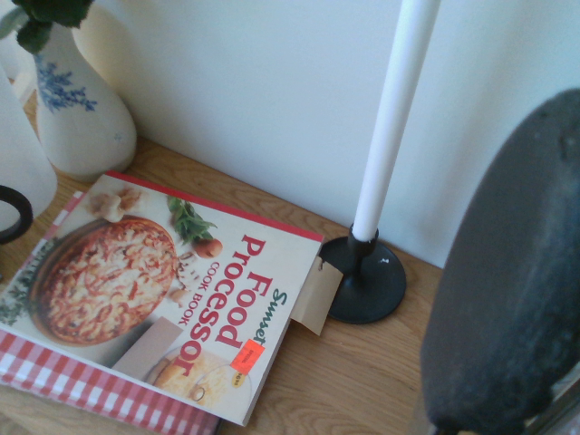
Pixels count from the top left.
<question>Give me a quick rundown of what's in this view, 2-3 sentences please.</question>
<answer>A wooden surface against a pale wall holds a Sunset cook book lying on top of something with a red and white checked cover. Behind it are a white vase with a blue floral pattern and a white candle in a black holder. A dark, rounded object fills much of the right side, and part of a white object with a black loop shows at the left edge.</answer>
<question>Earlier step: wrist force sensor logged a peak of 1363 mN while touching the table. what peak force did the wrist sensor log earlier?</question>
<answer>1363 mN</answer>
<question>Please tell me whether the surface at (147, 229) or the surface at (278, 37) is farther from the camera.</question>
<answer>The surface at (147, 229)</answer>
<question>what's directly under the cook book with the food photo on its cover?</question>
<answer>An item with a red and white checked cover is under the cook book.</answer>
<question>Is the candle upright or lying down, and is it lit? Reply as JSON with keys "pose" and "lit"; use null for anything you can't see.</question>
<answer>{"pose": "upright", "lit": null}</answer>
